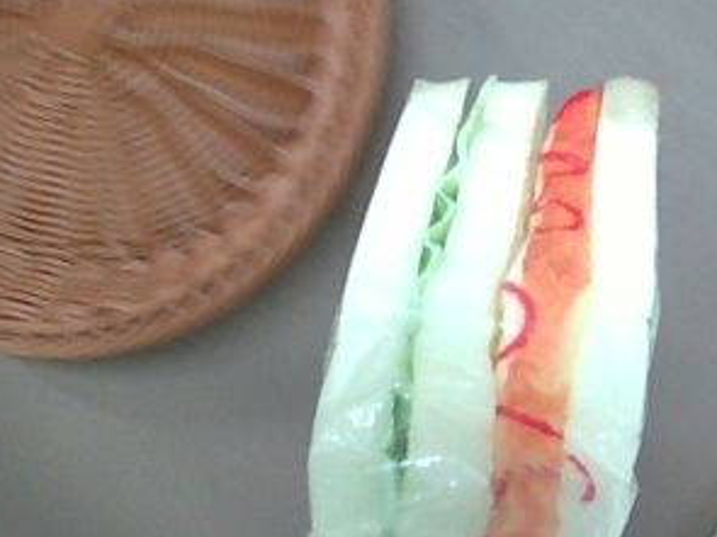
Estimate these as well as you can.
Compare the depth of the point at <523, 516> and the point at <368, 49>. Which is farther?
The point at <368, 49>

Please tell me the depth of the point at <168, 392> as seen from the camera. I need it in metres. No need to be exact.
0.48 meters

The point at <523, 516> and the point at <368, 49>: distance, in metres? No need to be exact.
0.29 meters

